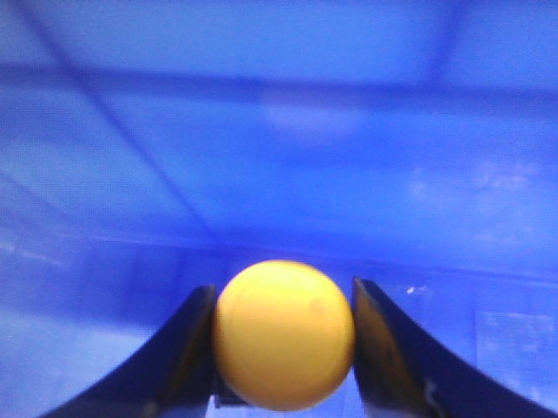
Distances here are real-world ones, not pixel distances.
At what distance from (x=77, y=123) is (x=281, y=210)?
0.067 metres

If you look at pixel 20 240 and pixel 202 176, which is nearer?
pixel 202 176

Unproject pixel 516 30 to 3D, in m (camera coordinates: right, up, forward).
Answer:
(0.035, 0.025, 0.064)

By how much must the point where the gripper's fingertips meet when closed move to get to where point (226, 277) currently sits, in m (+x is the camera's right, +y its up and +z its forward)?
(-0.026, -0.004, 0.083)

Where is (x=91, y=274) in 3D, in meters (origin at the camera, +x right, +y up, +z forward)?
(-0.088, -0.036, 0.207)

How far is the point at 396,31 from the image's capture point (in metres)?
0.067

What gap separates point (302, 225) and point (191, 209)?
4.1cm

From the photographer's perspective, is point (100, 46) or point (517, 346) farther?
point (517, 346)

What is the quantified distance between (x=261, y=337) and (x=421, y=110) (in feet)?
0.194

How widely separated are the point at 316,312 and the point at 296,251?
86 millimetres

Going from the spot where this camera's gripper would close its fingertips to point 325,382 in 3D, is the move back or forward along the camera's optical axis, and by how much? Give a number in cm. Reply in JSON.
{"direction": "back", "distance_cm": 2.0}

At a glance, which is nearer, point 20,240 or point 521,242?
point 521,242

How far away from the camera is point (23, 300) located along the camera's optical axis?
0.673 feet

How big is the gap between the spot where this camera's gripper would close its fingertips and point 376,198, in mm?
42

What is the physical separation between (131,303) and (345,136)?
147 millimetres

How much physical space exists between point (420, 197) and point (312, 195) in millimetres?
31

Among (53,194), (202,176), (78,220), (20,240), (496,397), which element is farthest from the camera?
(20,240)

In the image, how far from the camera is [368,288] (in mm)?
107

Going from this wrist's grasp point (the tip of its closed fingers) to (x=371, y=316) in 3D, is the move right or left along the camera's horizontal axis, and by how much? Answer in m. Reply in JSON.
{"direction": "right", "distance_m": 0.018}

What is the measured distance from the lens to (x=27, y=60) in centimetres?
8.7

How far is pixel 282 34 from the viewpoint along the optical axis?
0.071m

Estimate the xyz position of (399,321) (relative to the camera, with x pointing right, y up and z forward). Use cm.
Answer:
(2.6, -2.6, 9.0)

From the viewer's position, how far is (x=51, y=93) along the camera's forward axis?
97 mm

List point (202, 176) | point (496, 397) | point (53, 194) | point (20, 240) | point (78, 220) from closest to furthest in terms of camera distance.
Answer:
point (496, 397) → point (202, 176) → point (53, 194) → point (78, 220) → point (20, 240)

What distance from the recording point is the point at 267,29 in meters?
0.070

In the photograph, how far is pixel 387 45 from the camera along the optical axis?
7.0 cm

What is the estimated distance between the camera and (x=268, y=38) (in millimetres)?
72
